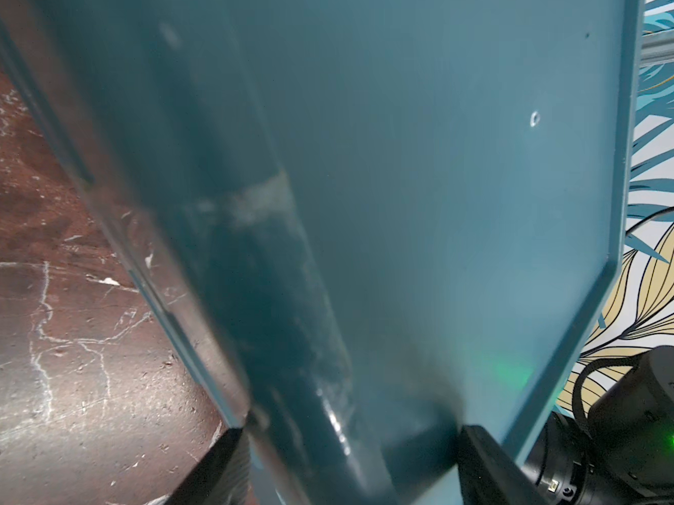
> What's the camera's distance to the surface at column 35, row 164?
From the lens, the surface at column 35, row 164 is about 19.7 cm away.
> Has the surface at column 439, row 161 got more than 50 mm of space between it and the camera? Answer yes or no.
Yes.
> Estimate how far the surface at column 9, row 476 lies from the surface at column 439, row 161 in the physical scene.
Measured in 3D, the distance from the surface at column 439, row 161 to the surface at column 9, row 476 is 30.0 cm.
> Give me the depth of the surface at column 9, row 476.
The surface at column 9, row 476 has a depth from the camera of 21.5 cm.
